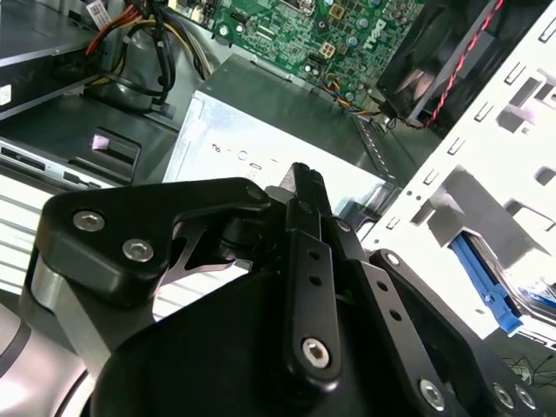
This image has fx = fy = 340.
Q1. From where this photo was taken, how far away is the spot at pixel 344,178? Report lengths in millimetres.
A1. 223 millimetres from the camera.

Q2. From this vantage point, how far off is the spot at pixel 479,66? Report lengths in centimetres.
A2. Its depth is about 18.1 centimetres.

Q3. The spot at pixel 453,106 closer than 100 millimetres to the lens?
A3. nope

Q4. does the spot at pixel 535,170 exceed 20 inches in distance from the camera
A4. nope

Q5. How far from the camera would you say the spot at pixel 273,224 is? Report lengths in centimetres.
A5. The camera is 11.5 centimetres from the spot at pixel 273,224.

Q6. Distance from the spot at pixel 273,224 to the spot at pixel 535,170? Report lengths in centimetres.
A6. Looks like 39.3 centimetres.

